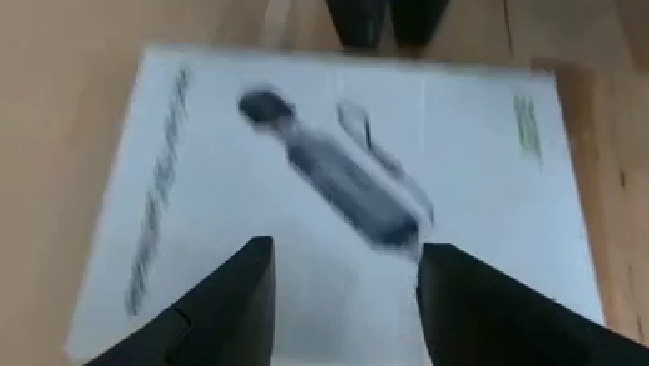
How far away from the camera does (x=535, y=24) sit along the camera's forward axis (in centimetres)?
17.8

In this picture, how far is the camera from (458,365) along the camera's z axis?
0.086 metres

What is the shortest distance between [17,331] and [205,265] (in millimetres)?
45

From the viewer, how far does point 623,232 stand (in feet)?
0.474

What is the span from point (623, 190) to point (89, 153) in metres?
0.145

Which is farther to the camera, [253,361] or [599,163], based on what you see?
[599,163]

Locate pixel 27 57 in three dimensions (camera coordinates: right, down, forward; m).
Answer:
(-0.090, -0.038, 0.159)

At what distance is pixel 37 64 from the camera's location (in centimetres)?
15.8

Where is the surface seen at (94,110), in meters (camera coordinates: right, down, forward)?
(-0.065, -0.021, 0.150)

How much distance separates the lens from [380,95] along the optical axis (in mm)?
142

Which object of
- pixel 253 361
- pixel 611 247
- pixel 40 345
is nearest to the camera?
pixel 253 361

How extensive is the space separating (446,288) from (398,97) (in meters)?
0.067

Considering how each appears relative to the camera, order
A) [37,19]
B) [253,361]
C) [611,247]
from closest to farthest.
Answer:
[253,361] < [611,247] < [37,19]

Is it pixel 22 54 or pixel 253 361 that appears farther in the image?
pixel 22 54

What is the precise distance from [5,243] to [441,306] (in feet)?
0.341

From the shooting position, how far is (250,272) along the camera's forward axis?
3.45 inches

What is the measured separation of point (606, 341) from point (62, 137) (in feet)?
0.443

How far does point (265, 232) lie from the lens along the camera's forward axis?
0.405 feet

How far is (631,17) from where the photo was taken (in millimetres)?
182

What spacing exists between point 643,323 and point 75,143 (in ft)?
0.494

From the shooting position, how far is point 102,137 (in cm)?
14.6

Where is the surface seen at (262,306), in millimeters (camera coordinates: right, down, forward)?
(-10, 20, 88)

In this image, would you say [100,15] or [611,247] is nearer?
[611,247]
